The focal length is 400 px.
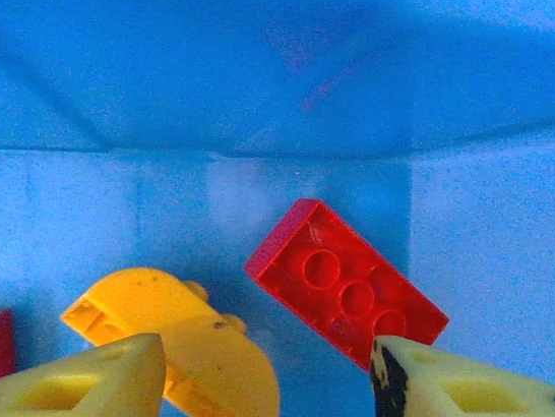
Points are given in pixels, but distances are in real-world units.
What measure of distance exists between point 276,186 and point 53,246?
78 millimetres

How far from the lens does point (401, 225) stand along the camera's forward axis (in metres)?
0.158

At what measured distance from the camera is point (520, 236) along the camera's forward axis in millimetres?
167

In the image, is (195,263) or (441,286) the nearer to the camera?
(195,263)

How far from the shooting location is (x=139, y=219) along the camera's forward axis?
13.4 cm

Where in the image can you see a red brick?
[346,285]

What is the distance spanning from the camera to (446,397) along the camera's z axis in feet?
0.211

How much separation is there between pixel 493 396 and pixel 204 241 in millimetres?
96

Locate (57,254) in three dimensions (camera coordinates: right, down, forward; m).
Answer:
(-0.072, 0.015, 0.128)

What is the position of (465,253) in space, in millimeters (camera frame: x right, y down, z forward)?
(75, 18, 162)

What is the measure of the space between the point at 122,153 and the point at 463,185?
0.130 m

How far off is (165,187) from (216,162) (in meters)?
0.020

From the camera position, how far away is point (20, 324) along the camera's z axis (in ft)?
0.412

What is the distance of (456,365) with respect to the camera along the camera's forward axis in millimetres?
75

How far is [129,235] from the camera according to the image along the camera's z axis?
5.24 inches

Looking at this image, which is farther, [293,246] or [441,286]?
[441,286]

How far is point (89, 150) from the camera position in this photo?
12.4cm
